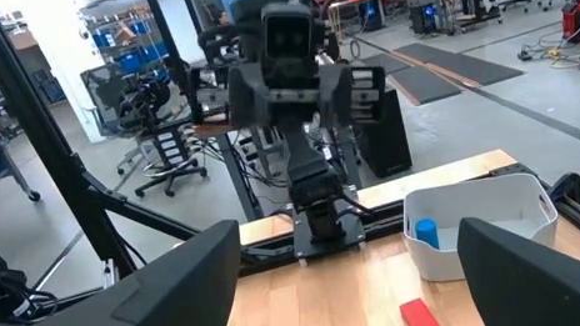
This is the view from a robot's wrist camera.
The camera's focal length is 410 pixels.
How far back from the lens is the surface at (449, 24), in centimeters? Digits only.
528

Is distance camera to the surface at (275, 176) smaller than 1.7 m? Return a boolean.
false

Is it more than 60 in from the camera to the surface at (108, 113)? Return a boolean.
true

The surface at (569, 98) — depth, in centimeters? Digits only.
279

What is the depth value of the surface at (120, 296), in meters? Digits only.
0.06

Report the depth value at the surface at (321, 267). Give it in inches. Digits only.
26

